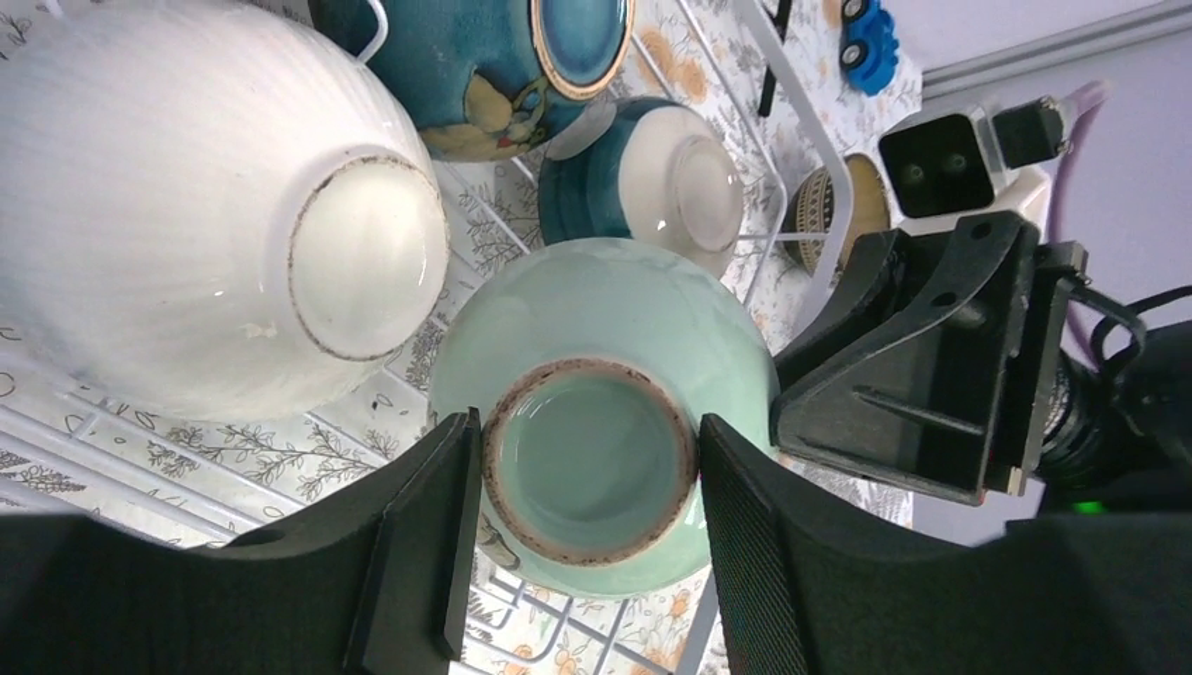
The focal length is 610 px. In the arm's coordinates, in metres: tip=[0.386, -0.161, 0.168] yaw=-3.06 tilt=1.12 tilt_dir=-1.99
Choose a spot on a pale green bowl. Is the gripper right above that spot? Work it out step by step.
Pale green bowl: at (602, 345)
Going straight down, the gripper lands at: (590, 420)
Gap right in the picture ~ 0.001 m
Gap up in the picture ~ 0.019 m
Picture right, in the arm's axes = (cos(yaw), sin(yaw)) = (cos(-3.06), sin(-3.06)) = (-0.997, -0.082)
Picture up, in the arm's axes = (-sin(yaw), cos(yaw)) = (0.082, -0.997)
Move = gap right * picture right + gap up * picture up = 0.001 * (-0.997, -0.082) + 0.019 * (0.082, -0.997) = (0.001, -0.019) m
Target = tip + move = (0.386, -0.161) + (0.001, -0.019) = (0.387, -0.180) m
Length of the move = sqrt(0.001**2 + (-0.019)**2) = 0.019 m
Lined up (within 0.02 m)? 0.019 < 0.02, so yes
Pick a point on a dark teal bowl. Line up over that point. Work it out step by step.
Dark teal bowl: at (494, 66)
Going straight down, the gripper lands at: (590, 420)
Gap right in the picture ~ 0.006 m, ignoring height (the point only appears left of the landing spot because of the viewpoint)
Gap up in the picture ~ 0.109 m
Picture right, in the arm's axes = (cos(yaw), sin(yaw)) = (cos(-3.06), sin(-3.06)) = (-0.997, -0.082)
Picture up, in the arm's axes = (-sin(yaw), cos(yaw)) = (0.082, -0.997)
Move = gap right * picture right + gap up * picture up = 0.006 * (-0.997, -0.082) + 0.109 * (0.082, -0.997) = (0.003, -0.109) m
Target = tip + move = (0.386, -0.161) + (0.003, -0.109) = (0.389, -0.270) m
Length of the move = sqrt(0.003**2 + (-0.109)**2) = 0.109 m
Lined up already (within 0.02 m)? 0.109 >= 0.02, so no
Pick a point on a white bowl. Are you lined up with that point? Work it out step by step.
White bowl: at (225, 221)
Going straight down, the gripper lands at: (590, 420)
Gap right in the picture ~ -0.071 m
Gap up in the picture ~ 0.045 m
Picture right, in the arm's axes = (cos(yaw), sin(yaw)) = (cos(-3.06), sin(-3.06)) = (-0.997, -0.082)
Picture up, in the arm's axes = (-sin(yaw), cos(yaw)) = (0.082, -0.997)
Move = gap right * picture right + gap up * picture up = -0.071 * (-0.997, -0.082) + 0.045 * (0.082, -0.997) = (0.074, -0.039) m
Target = tip + move = (0.386, -0.161) + (0.074, -0.039) = (0.460, -0.200) m
Length of the move = sqrt(0.074**2 + (-0.039)**2) = 0.084 m
Lined up (within 0.02 m)? 0.084 >= 0.02, so no
